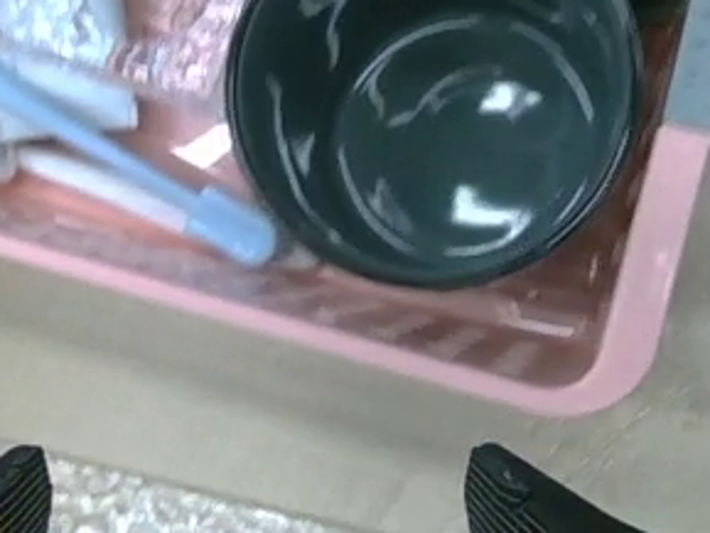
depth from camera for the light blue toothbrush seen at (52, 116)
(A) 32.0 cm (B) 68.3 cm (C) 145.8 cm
A
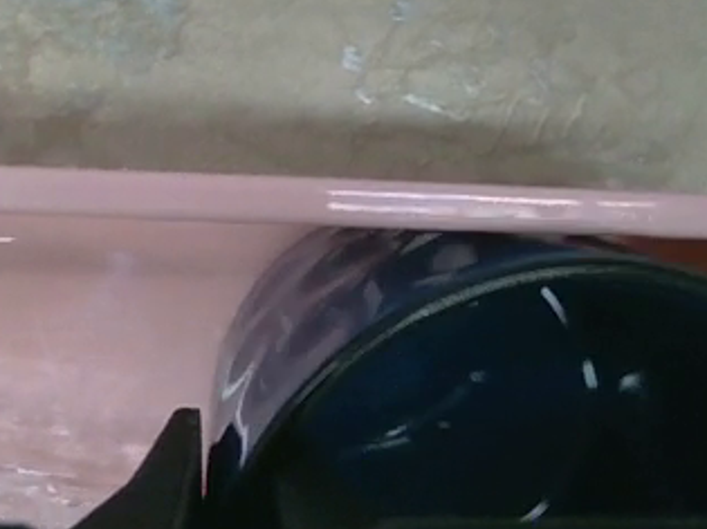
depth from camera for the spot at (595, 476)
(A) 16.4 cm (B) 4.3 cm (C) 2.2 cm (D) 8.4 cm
A
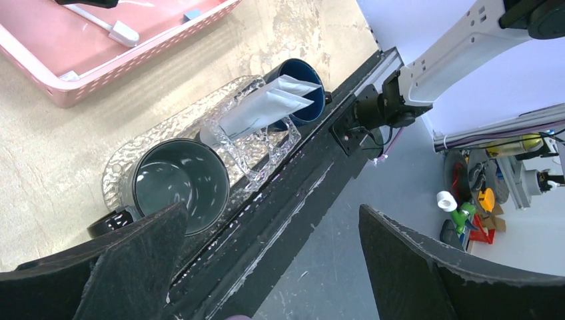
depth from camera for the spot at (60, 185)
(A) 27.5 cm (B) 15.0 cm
A
